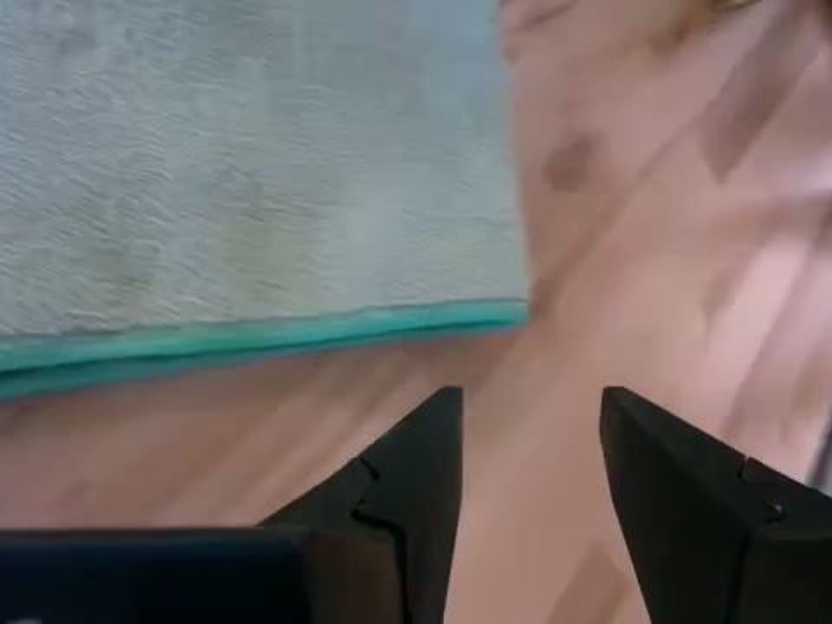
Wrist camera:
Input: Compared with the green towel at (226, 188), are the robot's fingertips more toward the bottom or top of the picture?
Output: Bottom
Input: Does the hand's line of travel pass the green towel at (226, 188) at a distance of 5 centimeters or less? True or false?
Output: False
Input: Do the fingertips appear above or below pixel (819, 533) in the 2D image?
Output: Above
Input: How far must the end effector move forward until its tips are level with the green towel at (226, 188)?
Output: 5 centimeters
